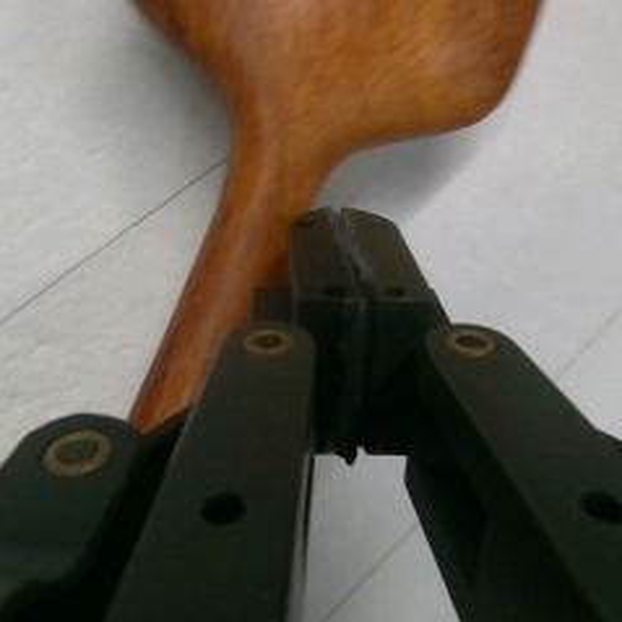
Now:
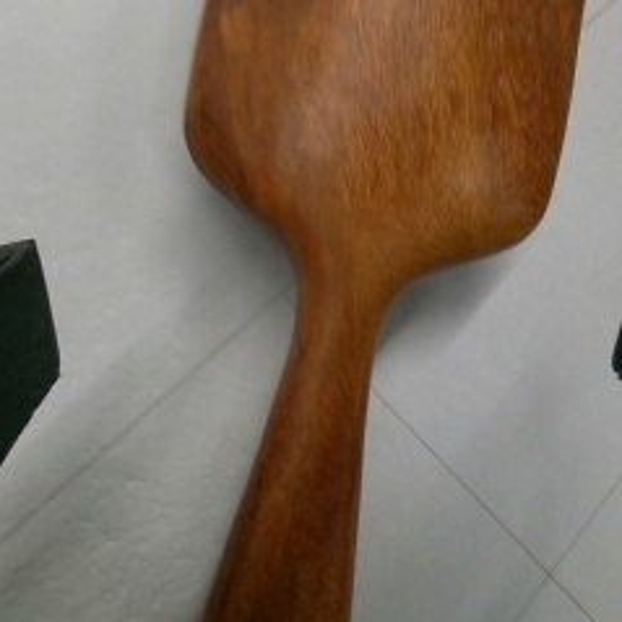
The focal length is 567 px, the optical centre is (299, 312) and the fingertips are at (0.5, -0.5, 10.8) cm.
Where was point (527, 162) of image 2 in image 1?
[495, 28]
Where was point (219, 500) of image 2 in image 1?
[137, 374]
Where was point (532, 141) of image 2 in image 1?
[503, 4]
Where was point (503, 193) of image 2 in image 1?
[465, 60]
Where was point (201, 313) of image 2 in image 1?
[131, 174]
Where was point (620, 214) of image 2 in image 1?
[592, 114]
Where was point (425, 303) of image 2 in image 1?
[374, 187]
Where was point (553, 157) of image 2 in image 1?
[526, 27]
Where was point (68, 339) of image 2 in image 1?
out of view
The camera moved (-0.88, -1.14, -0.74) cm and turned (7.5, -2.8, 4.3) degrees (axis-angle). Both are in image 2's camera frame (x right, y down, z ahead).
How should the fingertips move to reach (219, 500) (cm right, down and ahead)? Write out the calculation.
Match in image 1: (137, 374)
Lens distortion: small
With the camera's turn undone = (137, 374) rotated by (-7.5, 2.8, -4.3) degrees = (171, 461)
Parallax in x = 171 - 219 = -48 px
Pixels from centre = 171 - 299 = -128 px
Depth = (focal length × move right - pixels from centre × move ahead) / parallax = (567 × (-0.88) - (-128) × (-0.74)) / (-48) = (-498.96 - 94.72) / (-48) = -593.68 / (-48) = 12.4 cm
Right of the camera = (x - centre x) × depth / focal length = (219 - 299) × 12.4 / 567 = -1.7 cm
Down from the camera = (y - centre y) × depth / focal length = (500 - 312) × 12.4 / 567 = 4.1 cm
From the fingertips = (right, down, depth) - fingertips = (-1.7, 4.1, 12.4) - (0.5, -0.5, 10.8) = (-2.2, 4.6, 1.6) cm
Between the fingers? no
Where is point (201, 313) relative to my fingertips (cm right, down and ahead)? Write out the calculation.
Match in image 1: (131, 174)
Lens distortion: small
With the camera's turn undone = (131, 174) rotated by (-7.5, 2.8, -4.3) degrees = (157, 263)
Parallax in y = 263 - 313 = -50 px
Pixels from centre = 263 - 312 = -49 px
Depth = (focal length × move down - pixels from centre × move ahead) / parallax = (567 × (-1.14) - (-49) × (-0.74)) / (-50) = (-646.38 - 36.26) / (-50) = -682.64 / (-50) = 13.7 cm
Right of the camera = (x - centre x) × depth / focal length = (201 - 299) × 13.7 / 567 = -2.4 cm
Down from the camera = (y - centre y) × depth / focal length = (313 - 312) × 13.7 / 567 = 0.0 cm
From the fingertips = (right, down, depth) - fingertips = (-2.4, 0.0, 13.7) - (0.5, -0.5, 10.8) = (-2.9, 0.5, 2.9) cm
Between the fingers? no
